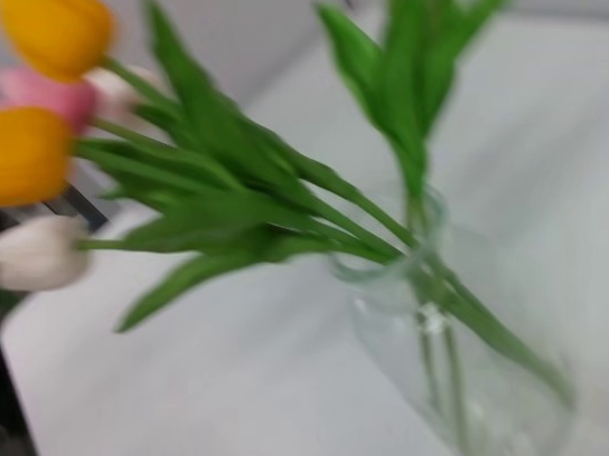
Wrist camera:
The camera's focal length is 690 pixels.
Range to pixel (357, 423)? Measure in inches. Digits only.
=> 16.8
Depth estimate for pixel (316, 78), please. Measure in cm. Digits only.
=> 76.7
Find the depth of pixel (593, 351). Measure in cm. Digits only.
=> 36.4
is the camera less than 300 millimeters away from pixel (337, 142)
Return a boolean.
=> False
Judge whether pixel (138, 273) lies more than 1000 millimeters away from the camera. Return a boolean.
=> False
